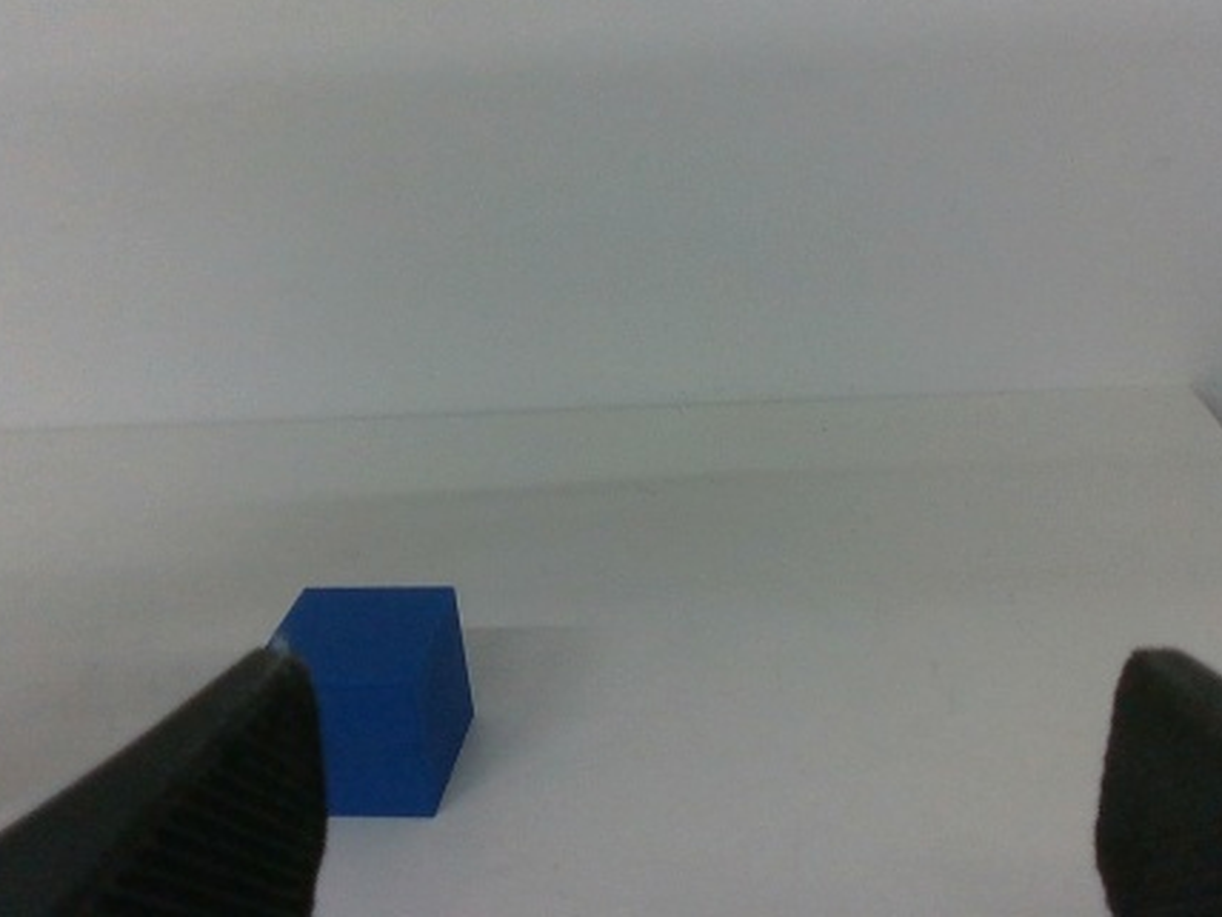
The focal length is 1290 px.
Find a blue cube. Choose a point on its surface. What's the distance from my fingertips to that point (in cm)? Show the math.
Where the fingertips would meet: at (706, 757), depth ≈ 11.9 cm
Blue cube: at (375, 635), depth ≈ 39.1 cm
Forward = object depth - fingertip depth = 39.1 - 11.9 = 27.2 cm
Right of the fingertips ≈ -8.3 cm
Down from the fingertips ≈ 3.6 cm
Straight-line distance = √(forward² + right² + down²) = √(27.2² + (-8.3)² + 3.6²) = 28.7 cm
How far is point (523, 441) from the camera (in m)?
0.64
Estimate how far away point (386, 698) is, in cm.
37.3
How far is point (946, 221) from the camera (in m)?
0.61
